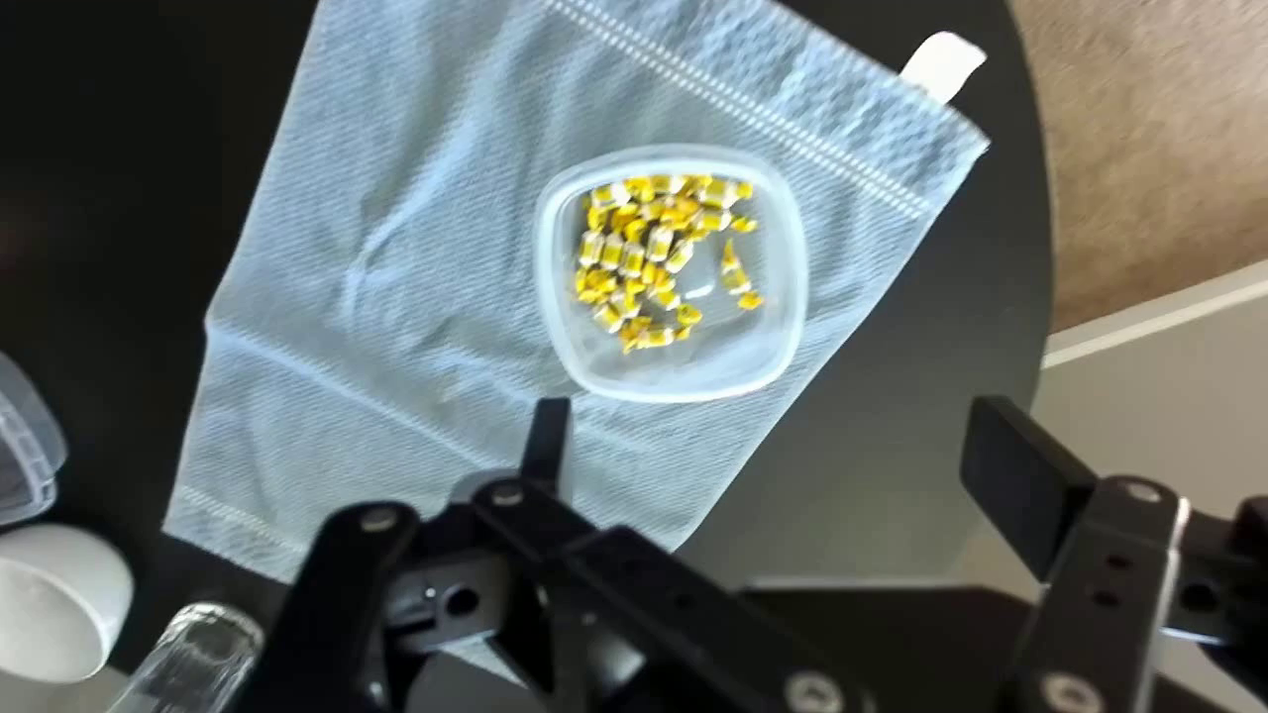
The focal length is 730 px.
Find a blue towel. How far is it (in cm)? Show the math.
Pixel: (446, 258)
Edges: (216, 291), (885, 291)
Apparent size = 885 - 216 = 669 px
Physical size ≈ 50.1 cm
Distance = focal length * physical size / apparent size = 730 * 50.1 / 669 = 54.7 cm
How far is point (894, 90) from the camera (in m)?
0.45
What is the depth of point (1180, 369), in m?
1.18
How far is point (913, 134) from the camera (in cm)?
46.4
